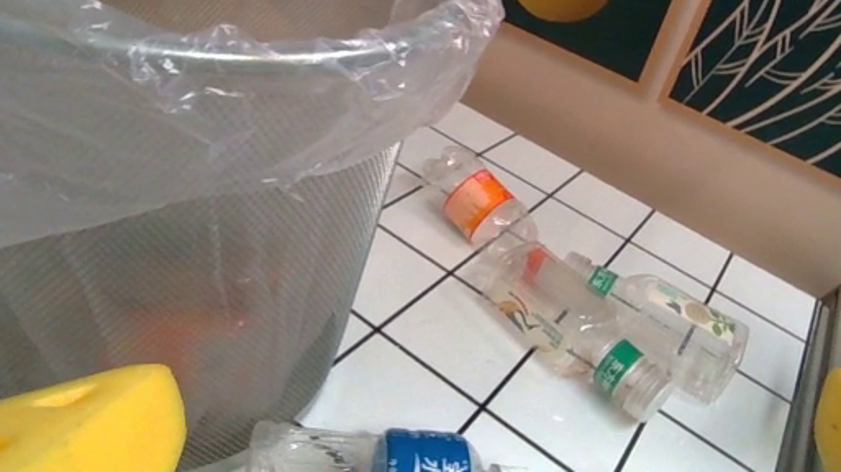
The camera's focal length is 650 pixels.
Is the bin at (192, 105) positioned to the left or right of the gripper in this frame?
left

Is the green label at (622, 356) positioned to the left or right of the gripper in this frame?
right

how far do the fingers have to go forward to get to the bin
Answer in centimetres. Leave out the unit.
12.6

Along the approach vector, what's the offset from the TCP to the green label at (622, 356) in centimetres? Leave out the unit.
30.0

